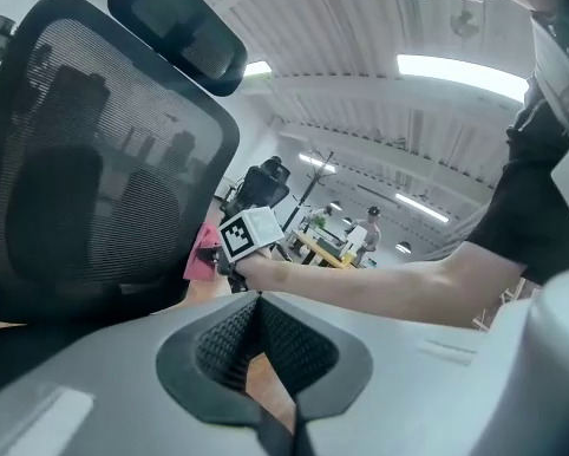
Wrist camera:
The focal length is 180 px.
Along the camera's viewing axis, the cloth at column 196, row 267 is 0.359 m out.
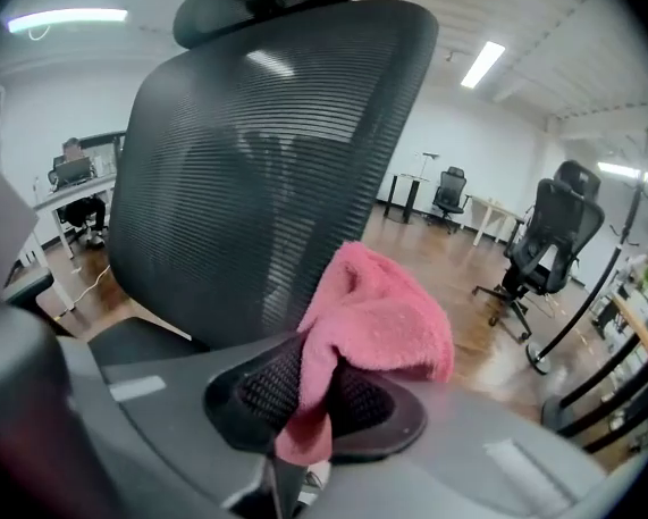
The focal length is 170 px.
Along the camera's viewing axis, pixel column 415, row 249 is 1.934 m out.
